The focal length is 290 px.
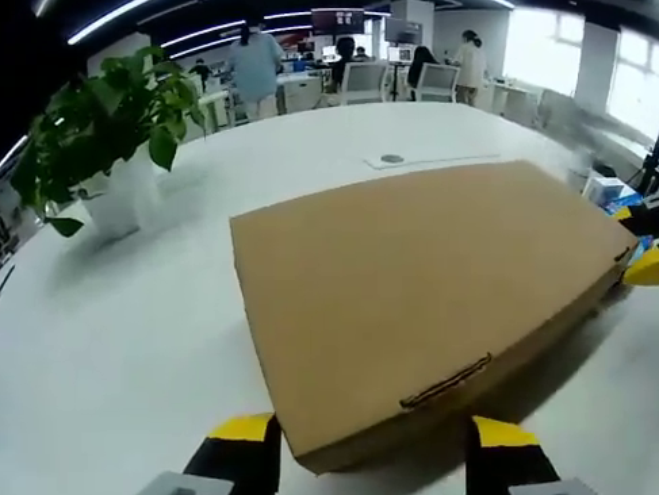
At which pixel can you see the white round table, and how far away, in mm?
[131,340], 228 mm

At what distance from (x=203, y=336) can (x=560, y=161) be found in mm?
812

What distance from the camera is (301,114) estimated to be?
34.42 inches

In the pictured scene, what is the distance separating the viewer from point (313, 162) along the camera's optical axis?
0.498 m

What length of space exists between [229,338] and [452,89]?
3188 mm

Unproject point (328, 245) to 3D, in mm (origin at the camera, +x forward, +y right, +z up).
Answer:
(142, -1, 1)

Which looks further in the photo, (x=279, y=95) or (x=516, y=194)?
(x=279, y=95)

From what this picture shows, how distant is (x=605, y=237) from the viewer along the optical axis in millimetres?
139

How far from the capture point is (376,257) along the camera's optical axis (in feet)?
0.433

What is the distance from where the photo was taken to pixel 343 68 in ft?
7.388

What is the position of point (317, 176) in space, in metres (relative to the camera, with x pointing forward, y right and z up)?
(0.447, -0.021, 0.114)

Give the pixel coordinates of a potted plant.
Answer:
[106,125]

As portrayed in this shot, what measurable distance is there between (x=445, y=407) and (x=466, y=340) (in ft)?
0.102

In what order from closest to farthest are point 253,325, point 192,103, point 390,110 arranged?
point 253,325, point 192,103, point 390,110

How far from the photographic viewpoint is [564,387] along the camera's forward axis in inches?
5.58

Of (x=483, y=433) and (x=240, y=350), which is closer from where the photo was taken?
(x=483, y=433)

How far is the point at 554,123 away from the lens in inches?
77.83

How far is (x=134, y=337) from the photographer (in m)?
0.231

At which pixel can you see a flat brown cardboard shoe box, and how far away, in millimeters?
(422,294), 115 millimeters

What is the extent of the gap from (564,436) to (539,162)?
59.5 centimetres
